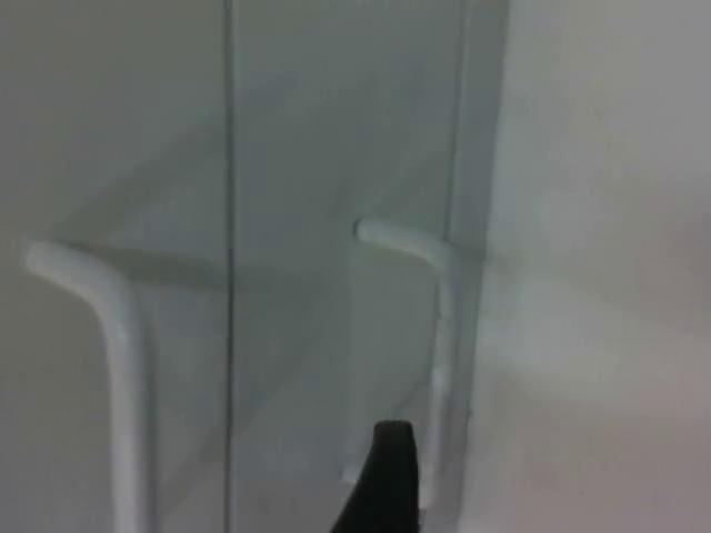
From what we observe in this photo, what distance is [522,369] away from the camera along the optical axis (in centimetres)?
20.8

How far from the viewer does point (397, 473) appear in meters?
0.097

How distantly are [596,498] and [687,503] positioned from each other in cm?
2.5

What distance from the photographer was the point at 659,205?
177 mm

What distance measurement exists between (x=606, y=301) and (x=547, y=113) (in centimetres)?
5.6

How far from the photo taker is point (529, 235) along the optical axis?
20.3 cm

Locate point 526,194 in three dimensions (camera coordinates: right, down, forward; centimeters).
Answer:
(4.9, -2.5, 20.2)

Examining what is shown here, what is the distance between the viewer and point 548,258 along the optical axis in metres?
0.199

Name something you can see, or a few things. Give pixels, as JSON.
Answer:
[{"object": "white handle", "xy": [439, 322]}]

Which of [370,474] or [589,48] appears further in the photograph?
[589,48]

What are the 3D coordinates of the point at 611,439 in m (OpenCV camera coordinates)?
(0.070, 0.045, 0.191)

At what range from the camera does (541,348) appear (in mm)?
203

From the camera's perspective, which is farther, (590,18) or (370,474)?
(590,18)

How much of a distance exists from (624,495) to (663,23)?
125 millimetres

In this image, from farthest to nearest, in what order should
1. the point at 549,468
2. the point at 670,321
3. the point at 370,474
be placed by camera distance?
the point at 549,468 > the point at 670,321 > the point at 370,474

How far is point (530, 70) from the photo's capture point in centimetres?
19.7

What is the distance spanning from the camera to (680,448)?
0.179 metres

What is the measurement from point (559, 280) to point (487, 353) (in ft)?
0.114
